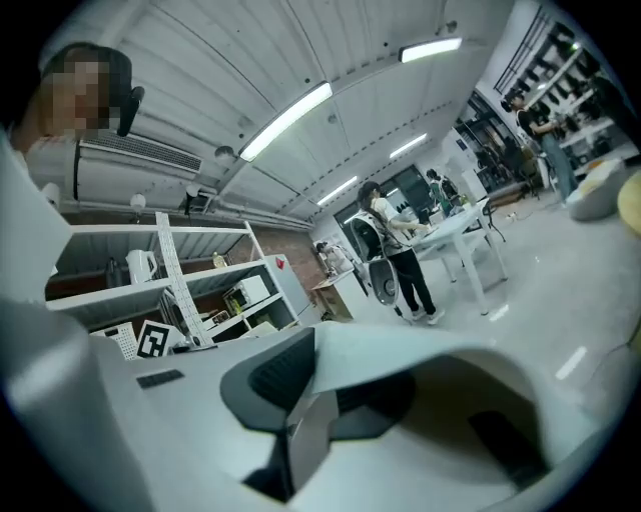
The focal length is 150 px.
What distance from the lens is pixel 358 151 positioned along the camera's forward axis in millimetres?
2991

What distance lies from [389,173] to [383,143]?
1511 millimetres

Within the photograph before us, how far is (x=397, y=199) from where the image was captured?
4318mm

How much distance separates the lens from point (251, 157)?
1.45 metres

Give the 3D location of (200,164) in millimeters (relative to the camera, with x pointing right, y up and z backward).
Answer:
(-1331, 1001, -1266)

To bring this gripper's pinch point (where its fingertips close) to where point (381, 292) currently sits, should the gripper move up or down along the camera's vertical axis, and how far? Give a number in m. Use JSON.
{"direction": "down", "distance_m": 0.321}

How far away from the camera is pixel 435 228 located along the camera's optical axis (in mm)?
1314

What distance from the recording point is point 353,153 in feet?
9.86

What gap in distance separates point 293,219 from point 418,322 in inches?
136.39

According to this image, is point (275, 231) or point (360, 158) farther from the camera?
point (275, 231)

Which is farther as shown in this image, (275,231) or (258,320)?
(275,231)

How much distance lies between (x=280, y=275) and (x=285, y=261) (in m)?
0.33

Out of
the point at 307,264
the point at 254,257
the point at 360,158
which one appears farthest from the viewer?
the point at 307,264

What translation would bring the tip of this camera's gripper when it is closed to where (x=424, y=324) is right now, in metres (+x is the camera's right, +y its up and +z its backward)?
(1.052, -0.658, -1.148)

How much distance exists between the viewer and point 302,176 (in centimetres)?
298.0

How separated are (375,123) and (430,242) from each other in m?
2.73

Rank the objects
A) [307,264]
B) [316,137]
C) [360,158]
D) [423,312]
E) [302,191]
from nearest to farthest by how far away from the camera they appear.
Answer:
1. [423,312]
2. [316,137]
3. [360,158]
4. [302,191]
5. [307,264]

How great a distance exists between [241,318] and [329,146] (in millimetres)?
2995

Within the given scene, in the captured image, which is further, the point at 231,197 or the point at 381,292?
the point at 231,197

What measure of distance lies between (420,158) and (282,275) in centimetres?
531.4

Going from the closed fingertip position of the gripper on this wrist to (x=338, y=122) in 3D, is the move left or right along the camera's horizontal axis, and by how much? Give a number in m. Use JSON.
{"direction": "right", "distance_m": 0.297}

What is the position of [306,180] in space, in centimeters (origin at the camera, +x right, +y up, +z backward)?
(-29.9, 167.1, -320.0)

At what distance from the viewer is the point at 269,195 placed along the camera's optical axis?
3.01m

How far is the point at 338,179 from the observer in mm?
3536

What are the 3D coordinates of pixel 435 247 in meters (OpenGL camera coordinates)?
(1.241, 0.070, -1.392)

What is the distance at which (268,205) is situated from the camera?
131.33 inches

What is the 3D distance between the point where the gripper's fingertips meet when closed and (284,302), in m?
1.65
